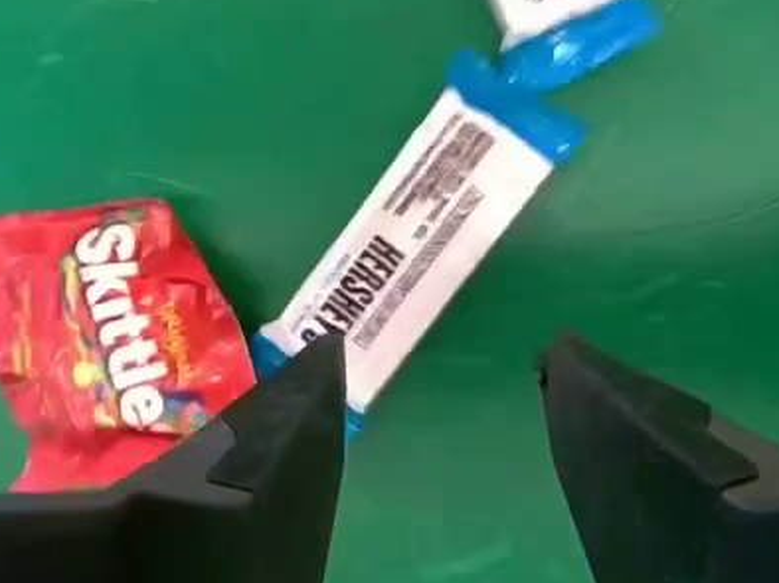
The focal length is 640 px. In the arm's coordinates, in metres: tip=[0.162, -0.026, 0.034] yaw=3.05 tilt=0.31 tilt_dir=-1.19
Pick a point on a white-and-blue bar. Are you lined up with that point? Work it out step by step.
White-and-blue bar: at (420, 220)
Going straight down, the gripper lands at: (460, 313)
Offset right in the image ≈ -0.009 m
Offset up in the image ≈ 0.022 m
Image right, in the arm's axes = (cos(yaw), sin(yaw)) = (cos(3.05), sin(3.05)) = (-0.996, 0.091)
Image up, in the arm's axes = (-sin(yaw), cos(yaw)) = (-0.091, -0.996)
Move = offset right × image right + offset up × image up = -0.009 × (-0.996, 0.091) + 0.022 × (-0.091, -0.996) = (0.007, -0.023) m
Target = tip + move = (0.162, -0.026) + (0.007, -0.023) = (0.169, -0.049) m
Distance to move = √(0.007² + (-0.023)²) = 0.024 m
Lined up (within 0.02 m)? 0.024 ≥ 0.02, so no
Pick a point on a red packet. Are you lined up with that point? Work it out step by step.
Red packet: at (105, 338)
Going straight down, the gripper lands at: (460, 313)
Offset right in the image ≈ -0.081 m
Offset up in the image ≈ -0.005 m
Image right, in the arm's axes = (cos(yaw), sin(yaw)) = (cos(3.05), sin(3.05)) = (-0.996, 0.091)
Image up, in the arm's axes = (-sin(yaw), cos(yaw)) = (-0.091, -0.996)
Move = offset right × image right + offset up × image up = -0.081 × (-0.996, 0.091) + (-0.005) × (-0.091, -0.996) = (0.081, -0.002) m
Target = tip + move = (0.162, -0.026) + (0.081, -0.002) = (0.243, -0.028) m
Distance to move = √(0.081² + (-0.002)²) = 0.081 m
Lined up (within 0.02 m)? 0.081 ≥ 0.02, so no
